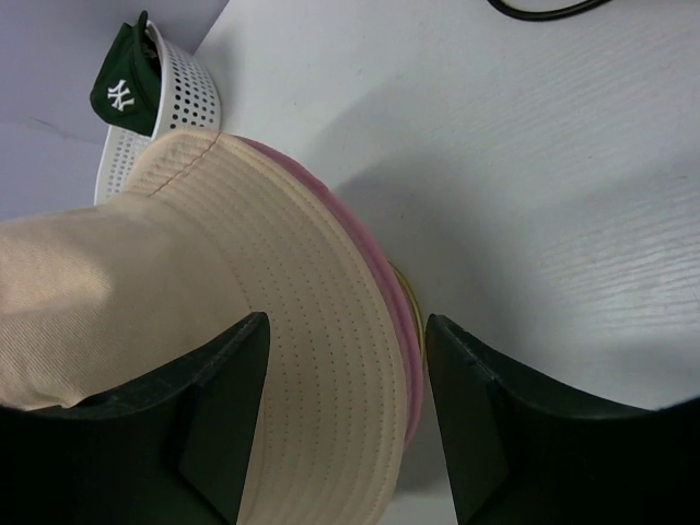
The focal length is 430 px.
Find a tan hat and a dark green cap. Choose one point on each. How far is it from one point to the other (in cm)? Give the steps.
Tan hat: at (214, 235), depth ≈ 19.6 cm
Dark green cap: at (125, 95), depth ≈ 56.3 cm
Offset in the image plane ≈ 31.2 cm
Depth offset = 56.3 − 19.6 = 36.7 cm
Distance = √(offset in the image plane² + depth offset²) = √(31.2² + 36.7²) = 48.2 cm
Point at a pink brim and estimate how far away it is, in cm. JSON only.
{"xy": [375, 259], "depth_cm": 21.0}
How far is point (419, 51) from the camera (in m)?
0.32
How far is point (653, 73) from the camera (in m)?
0.20
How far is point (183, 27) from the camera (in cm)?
64.2
